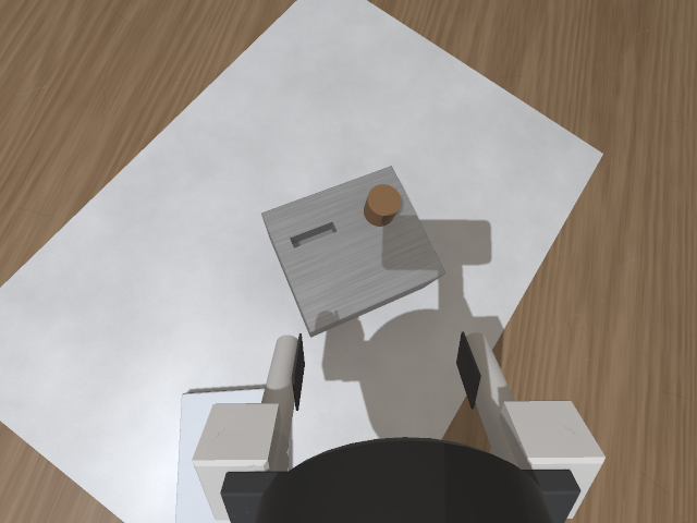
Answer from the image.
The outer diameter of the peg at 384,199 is 1.9cm.
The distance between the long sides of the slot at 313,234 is 0.6cm.
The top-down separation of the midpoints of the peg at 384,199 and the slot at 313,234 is 4.1cm.
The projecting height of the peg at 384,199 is 1.7cm.
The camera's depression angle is 74°.
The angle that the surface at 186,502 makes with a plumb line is 90°.
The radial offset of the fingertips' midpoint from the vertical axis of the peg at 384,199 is 8.1cm.
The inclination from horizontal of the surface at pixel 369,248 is 0°.
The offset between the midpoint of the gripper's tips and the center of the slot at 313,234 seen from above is 7.0cm.
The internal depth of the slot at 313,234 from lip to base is 1.3cm.
